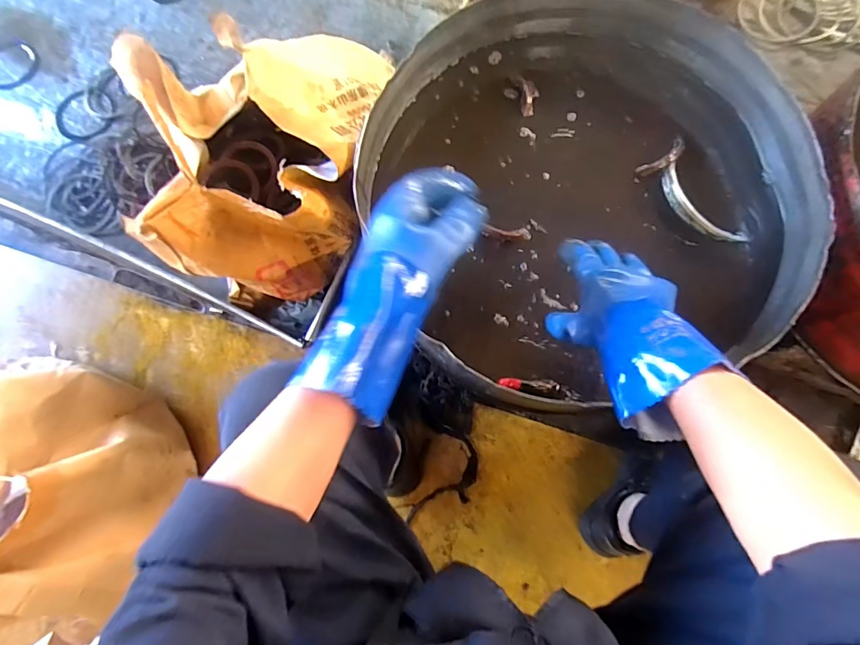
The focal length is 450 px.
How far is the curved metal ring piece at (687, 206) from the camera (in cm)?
60.5
